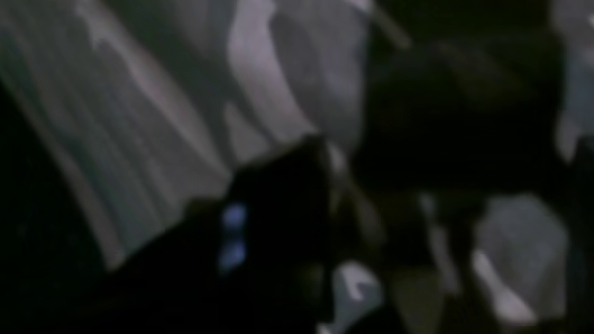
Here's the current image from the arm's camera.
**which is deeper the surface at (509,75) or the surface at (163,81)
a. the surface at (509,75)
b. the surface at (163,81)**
b

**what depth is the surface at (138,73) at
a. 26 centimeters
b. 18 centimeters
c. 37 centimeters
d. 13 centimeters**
d

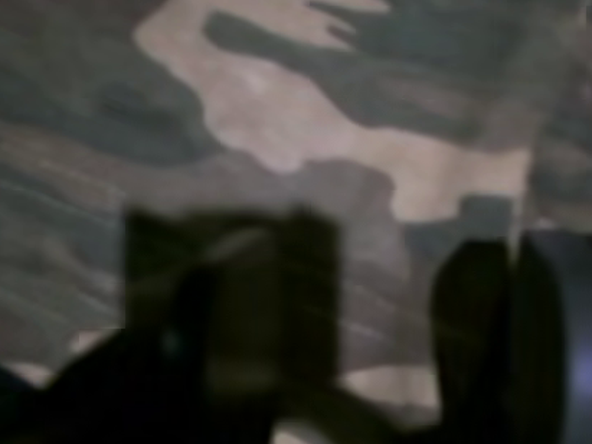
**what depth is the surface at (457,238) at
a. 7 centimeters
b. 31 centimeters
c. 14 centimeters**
c

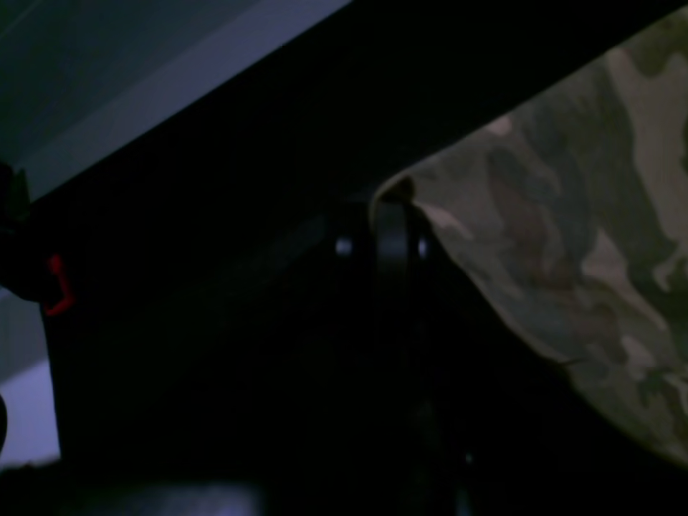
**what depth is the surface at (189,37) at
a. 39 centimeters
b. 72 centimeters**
a

